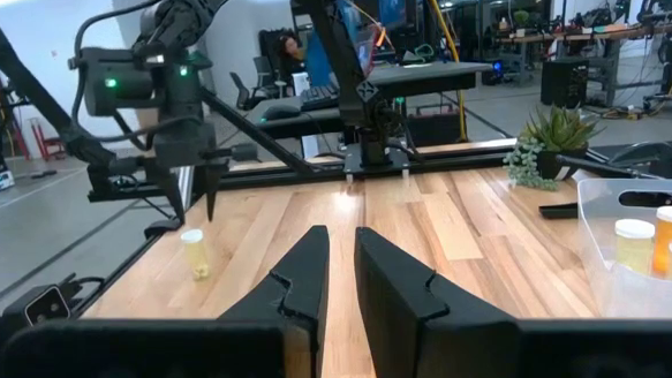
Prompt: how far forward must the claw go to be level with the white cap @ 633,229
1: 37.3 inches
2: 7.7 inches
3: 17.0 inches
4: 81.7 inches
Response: 2

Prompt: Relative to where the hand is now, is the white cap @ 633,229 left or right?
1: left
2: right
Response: 2

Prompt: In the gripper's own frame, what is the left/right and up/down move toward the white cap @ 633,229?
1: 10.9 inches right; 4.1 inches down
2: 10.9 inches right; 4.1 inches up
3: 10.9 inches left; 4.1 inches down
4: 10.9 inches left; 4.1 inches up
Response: 1

